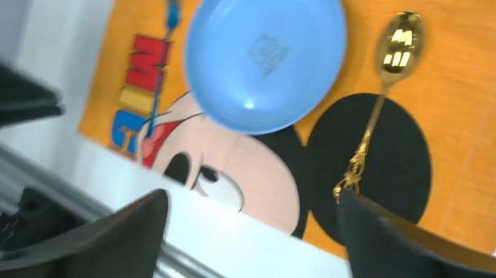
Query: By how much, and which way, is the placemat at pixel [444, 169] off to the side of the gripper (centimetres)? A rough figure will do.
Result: Close to 18 centimetres right.
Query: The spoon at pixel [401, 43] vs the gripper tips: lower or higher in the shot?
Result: The spoon at pixel [401, 43] is higher in the shot.
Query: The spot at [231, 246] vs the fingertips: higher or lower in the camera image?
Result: In the camera image, the spot at [231, 246] appears lower than the fingertips.
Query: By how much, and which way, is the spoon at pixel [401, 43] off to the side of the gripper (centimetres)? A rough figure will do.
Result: Close to 14 centimetres right.
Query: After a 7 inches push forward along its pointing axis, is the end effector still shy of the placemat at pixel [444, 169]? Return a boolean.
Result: false
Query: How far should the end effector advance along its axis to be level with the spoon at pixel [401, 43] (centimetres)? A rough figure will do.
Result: 19 centimetres along the approach axis.
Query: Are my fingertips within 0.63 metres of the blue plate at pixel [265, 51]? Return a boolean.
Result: true
